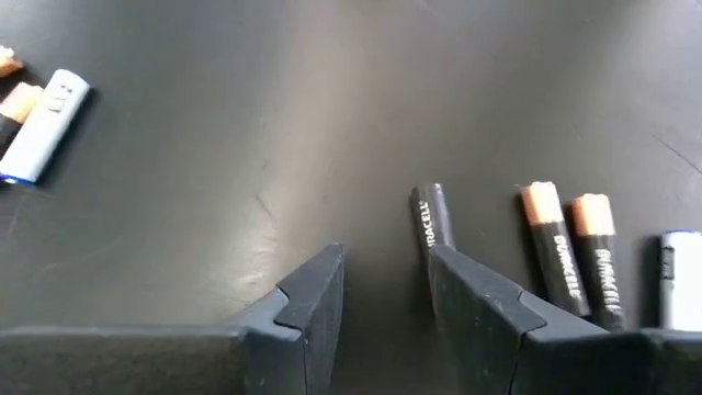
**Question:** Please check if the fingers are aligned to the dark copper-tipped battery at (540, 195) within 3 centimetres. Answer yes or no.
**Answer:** no

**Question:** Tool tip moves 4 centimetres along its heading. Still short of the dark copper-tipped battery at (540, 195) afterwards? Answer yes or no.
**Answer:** no

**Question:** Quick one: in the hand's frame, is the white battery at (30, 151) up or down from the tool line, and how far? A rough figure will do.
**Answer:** It's 3 centimetres up.

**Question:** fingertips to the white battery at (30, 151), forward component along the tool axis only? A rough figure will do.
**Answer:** About 3 centimetres along the axis.

